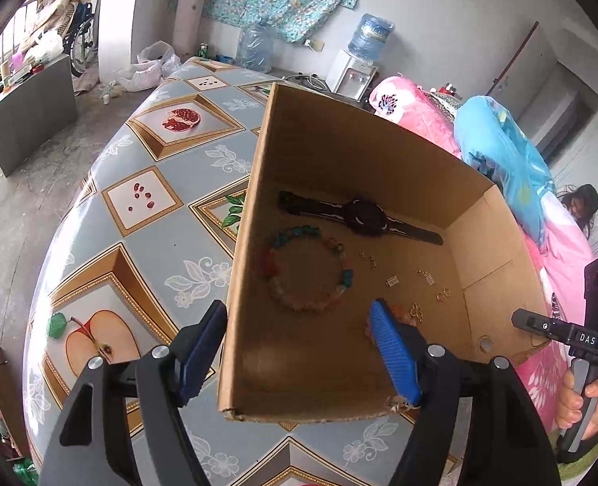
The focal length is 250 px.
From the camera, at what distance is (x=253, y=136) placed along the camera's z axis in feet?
0.99

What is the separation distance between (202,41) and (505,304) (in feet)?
7.41

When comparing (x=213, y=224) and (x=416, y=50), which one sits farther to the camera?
(x=416, y=50)

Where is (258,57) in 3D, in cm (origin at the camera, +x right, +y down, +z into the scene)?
(-30.4, -137.8, 141.9)

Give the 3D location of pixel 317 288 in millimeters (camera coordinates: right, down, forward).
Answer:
(17, 40, 212)

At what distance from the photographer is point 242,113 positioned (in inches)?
12.72

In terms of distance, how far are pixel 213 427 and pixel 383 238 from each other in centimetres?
25.2

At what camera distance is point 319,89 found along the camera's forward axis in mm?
1634

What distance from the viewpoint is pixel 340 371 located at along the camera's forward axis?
0.594 ft

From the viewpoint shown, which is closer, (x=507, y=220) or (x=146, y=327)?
(x=146, y=327)

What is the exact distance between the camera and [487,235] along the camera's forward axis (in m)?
0.24

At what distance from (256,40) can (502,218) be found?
1.85 metres

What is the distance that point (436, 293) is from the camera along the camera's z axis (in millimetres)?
255

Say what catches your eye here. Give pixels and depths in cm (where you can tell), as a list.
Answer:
- round colourful bead bracelet (348,277)
- brown cardboard box (378,156): 23.1 cm
- long black wristwatch (364,218): 26.1 cm

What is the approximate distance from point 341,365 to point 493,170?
54.0 centimetres

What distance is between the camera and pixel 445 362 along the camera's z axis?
0.205 feet

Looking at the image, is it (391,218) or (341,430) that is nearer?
(341,430)

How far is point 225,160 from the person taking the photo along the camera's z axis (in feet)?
0.86
